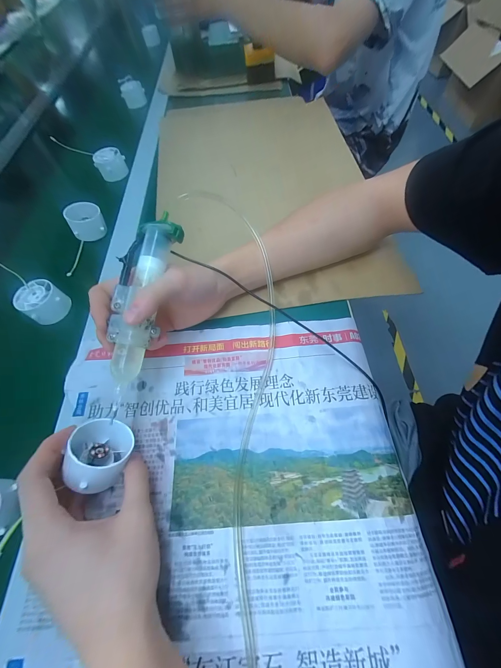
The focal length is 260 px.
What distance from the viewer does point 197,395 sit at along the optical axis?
0.284 metres

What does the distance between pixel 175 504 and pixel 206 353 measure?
151 mm

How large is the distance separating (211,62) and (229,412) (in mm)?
904

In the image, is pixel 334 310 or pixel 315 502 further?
pixel 334 310

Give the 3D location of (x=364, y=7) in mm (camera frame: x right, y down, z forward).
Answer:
(200, -576, 459)

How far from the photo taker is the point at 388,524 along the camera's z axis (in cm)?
22.0

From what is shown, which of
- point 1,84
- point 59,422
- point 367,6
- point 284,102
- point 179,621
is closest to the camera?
point 179,621

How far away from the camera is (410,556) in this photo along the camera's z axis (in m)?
0.209

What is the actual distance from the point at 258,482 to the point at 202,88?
0.877 metres

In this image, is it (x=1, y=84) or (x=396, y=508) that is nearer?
(x=396, y=508)

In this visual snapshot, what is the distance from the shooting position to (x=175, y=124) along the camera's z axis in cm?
59.4

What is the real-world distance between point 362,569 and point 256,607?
8.8 cm

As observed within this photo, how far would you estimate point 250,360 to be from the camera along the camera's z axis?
30.1cm

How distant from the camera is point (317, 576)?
0.208 metres

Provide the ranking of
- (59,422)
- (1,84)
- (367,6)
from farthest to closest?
(1,84) → (367,6) → (59,422)

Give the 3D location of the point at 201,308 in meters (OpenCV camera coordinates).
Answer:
(-0.056, -0.029, 0.298)

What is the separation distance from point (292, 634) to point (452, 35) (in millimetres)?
2827

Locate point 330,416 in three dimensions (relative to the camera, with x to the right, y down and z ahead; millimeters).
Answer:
(81, 83, 264)

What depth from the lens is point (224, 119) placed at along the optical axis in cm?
61.7

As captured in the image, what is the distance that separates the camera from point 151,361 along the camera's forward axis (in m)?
0.305

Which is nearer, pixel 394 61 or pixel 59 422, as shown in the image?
pixel 59 422

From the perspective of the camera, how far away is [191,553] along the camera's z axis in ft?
0.714

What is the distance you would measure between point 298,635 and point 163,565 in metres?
0.114
